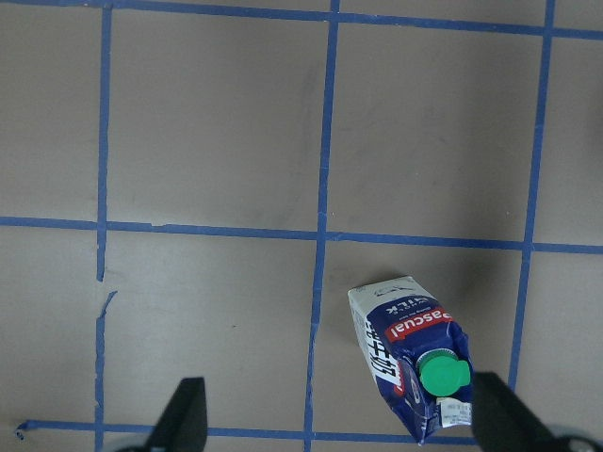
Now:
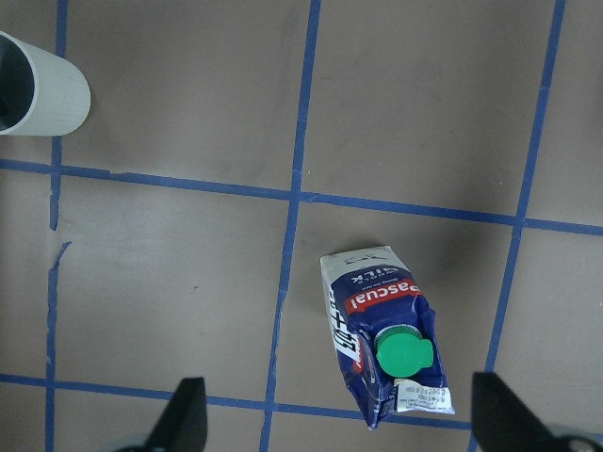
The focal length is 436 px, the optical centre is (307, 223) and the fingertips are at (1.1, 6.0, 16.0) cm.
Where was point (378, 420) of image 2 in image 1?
[426, 436]
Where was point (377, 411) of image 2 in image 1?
[424, 428]
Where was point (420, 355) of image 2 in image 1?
[459, 375]
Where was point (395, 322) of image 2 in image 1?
[433, 347]
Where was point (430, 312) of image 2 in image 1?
[463, 335]
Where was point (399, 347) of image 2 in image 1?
[439, 368]
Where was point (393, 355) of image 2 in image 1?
[435, 376]
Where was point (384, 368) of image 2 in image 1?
[427, 388]
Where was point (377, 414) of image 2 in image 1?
[425, 431]
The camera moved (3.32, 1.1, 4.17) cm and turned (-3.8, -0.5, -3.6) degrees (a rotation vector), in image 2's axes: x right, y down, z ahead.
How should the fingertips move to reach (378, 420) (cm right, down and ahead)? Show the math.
In image 1: (426, 436)
Lens distortion: small
With the camera's turn undone = (426, 436) rotated by (3.8, 0.5, 3.6) degrees = (414, 409)
Disparity in x = 414 - 378 = 36 px
Pixels from centre = 414 - 307 = 107 px
Depth = (focal length · move right - pixels from centre · move ahead) / disparity = (436 · 3.32 - 107 · 4.17) / 36 = (1447.52 - 446.19) / 36 = 1001.33 / 36 = 27.8 cm
Right of the camera = (x - centre x) · depth / focal length = (378 - 307) · 27.8 / 436 = 4.5 cm
Down from the camera = (y - centre y) · depth / focal length = (420 - 223) · 27.8 / 436 = 12.6 cm
From the fingertips = (right, down, depth) - fingertips = (4.5, 12.6, 27.8) - (1.1, 6.0, 16.0) = (3.4, 6.6, 11.8) cm
Between the fingers? no
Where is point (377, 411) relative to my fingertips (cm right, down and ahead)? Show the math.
In image 1: (424, 428)
Lens distortion: small
With the camera's turn undone = (424, 428) rotated by (3.8, 0.5, 3.6) degrees = (413, 401)
Disparity in x = 413 - 377 = 36 px
Pixels from centre = 413 - 307 = 106 px
Depth = (focal length · move right - pixels from centre · move ahead) / disparity = (436 · 3.32 - 106 · 4.17) / 36 = (1447.52 - 442.02) / 36 = 1005.5 / 36 = 27.9 cm
Right of the camera = (x - centre x) · depth / focal length = (377 - 307) · 27.9 / 436 = 4.5 cm
Down from the camera = (y - centre y) · depth / focal length = (411 - 223) · 27.9 / 436 = 12.0 cm
From the fingertips = (right, down, depth) - fingertips = (4.5, 12.0, 27.9) - (1.1, 6.0, 16.0) = (3.4, 6.0, 11.9) cm
Between the fingers? no
